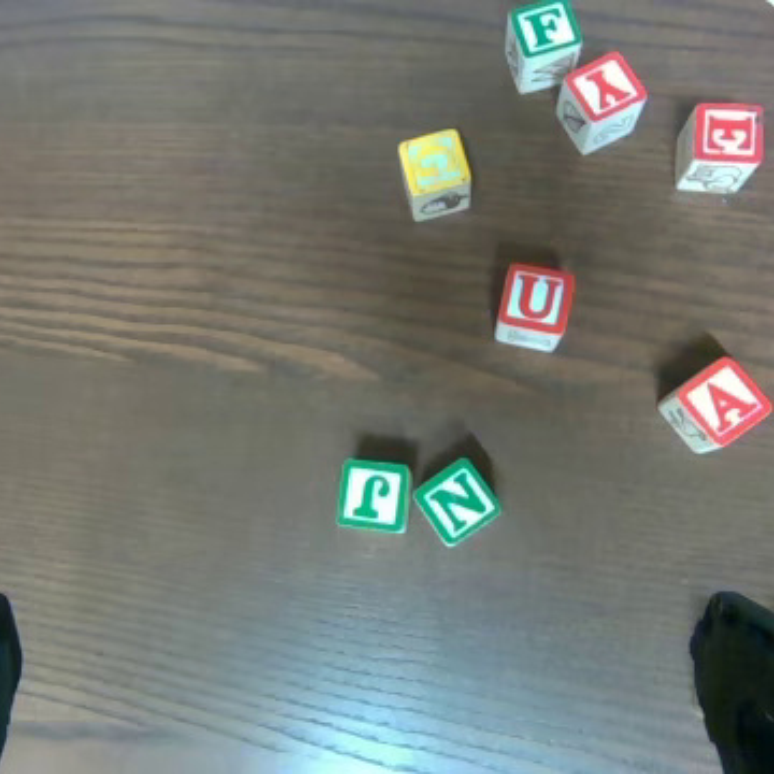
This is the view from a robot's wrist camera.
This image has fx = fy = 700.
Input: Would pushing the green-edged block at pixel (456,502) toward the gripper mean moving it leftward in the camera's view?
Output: yes
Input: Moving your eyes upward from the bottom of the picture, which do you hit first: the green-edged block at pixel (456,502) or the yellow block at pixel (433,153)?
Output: the green-edged block
